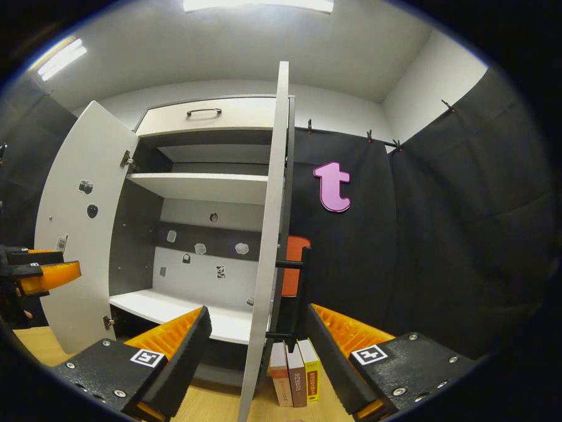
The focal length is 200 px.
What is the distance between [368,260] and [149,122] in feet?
3.70

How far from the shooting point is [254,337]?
6.13 inches

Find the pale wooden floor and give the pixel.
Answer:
(212, 411)

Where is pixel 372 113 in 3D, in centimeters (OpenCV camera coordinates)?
(110.5, -128.8, 189.9)

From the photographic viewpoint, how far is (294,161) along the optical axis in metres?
1.03

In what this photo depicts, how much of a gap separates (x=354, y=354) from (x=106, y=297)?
64.8 centimetres

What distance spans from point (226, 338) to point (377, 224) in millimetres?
882

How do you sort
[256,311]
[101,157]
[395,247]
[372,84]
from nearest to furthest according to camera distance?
[256,311] → [101,157] → [395,247] → [372,84]

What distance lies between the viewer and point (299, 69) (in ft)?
5.60

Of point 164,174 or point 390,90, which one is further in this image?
point 390,90

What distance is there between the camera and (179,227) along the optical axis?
0.75 meters

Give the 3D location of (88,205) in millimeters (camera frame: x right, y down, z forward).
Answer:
(-466, -23, 316)

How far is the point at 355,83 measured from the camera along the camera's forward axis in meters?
1.82

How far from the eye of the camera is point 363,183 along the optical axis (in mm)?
1019

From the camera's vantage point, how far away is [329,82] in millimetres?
1851

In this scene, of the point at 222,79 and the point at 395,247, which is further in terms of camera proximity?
the point at 222,79

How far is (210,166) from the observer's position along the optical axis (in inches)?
31.50

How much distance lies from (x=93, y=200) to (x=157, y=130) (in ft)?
1.06
